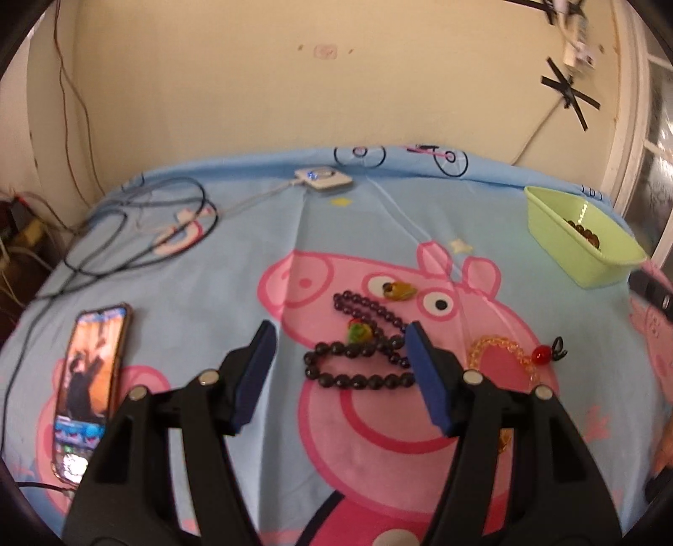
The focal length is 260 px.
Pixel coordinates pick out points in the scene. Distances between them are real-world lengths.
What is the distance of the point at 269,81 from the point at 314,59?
7.9cm

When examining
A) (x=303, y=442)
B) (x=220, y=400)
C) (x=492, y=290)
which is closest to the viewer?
(x=220, y=400)

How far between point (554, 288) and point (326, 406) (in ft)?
0.781

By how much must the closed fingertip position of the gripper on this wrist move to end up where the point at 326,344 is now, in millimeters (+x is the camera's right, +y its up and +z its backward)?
(-8, -13, -25)

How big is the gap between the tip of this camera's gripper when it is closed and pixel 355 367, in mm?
32

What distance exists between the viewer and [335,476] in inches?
3.84

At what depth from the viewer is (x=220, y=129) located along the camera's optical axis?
14.37 inches

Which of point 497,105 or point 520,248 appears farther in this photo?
point 497,105

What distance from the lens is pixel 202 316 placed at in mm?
175

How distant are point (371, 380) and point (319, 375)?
3.0 centimetres

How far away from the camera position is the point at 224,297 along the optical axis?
19.1 cm

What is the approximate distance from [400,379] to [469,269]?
0.132 m

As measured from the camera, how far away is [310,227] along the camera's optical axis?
269mm

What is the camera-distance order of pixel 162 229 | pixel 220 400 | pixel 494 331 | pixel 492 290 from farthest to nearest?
pixel 162 229 > pixel 492 290 > pixel 494 331 > pixel 220 400

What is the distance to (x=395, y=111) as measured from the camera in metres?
0.362

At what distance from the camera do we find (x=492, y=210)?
31.2 centimetres

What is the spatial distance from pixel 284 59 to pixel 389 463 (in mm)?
477

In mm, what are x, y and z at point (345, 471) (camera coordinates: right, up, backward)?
(3, -102, -100)

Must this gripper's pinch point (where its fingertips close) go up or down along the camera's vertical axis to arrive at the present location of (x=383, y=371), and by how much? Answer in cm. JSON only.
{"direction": "down", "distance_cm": 2.8}

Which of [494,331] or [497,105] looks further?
[497,105]

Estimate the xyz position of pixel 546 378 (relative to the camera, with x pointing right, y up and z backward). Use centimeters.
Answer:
(14.5, -7.8, -12.6)

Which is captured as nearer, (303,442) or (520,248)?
(303,442)

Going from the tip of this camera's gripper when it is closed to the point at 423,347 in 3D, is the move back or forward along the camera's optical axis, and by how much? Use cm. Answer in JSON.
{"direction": "back", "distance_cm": 3.8}

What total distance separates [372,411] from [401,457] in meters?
0.032

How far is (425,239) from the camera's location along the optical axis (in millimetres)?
253

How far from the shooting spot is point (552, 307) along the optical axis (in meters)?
0.174

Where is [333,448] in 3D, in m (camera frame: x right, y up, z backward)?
(-0.003, -0.093, -0.110)
